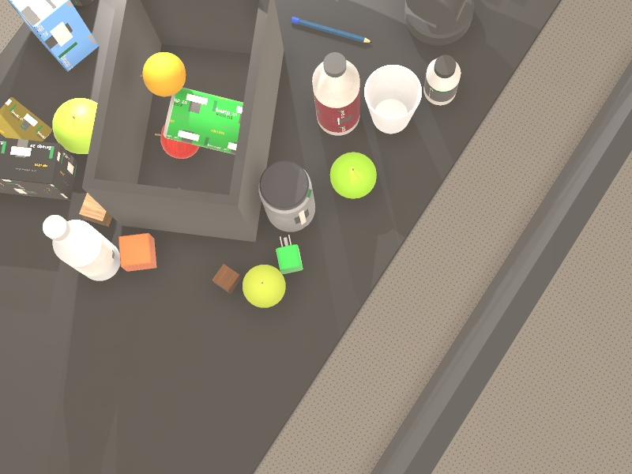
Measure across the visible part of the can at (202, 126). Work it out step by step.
True size ≈ 7.3 cm
Edge pixels: (198, 145), (210, 94)
Size in the image = √((210 - 198)² + (145 - 94)²) = 52 px
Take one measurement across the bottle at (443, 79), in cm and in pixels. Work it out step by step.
True size ≈ 4.7 cm
Edge pixels: (426, 76), (458, 83)
Size in the image = √((458 - 426)² + (83 - 76)²) = 33 px
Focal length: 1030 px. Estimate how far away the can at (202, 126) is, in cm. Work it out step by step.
Depth = focal length × true size / size in the image = 1030 × 7.3 / 52 = 144.6 cm
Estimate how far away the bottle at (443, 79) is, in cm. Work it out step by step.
Depth = focal length × true size / size in the image = 1030 × 4.7 / 33 = 146.7 cm
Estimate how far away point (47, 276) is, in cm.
150.1
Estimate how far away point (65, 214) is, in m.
1.520
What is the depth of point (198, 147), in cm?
150.1
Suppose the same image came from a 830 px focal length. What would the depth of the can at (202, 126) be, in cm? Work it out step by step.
Depth = focal length × true size / size in the image = 830 × 7.3 / 52 = 116.5 cm
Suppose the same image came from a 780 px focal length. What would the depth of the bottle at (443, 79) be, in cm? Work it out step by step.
Depth = focal length × true size / size in the image = 780 × 4.7 / 33 = 111.1 cm
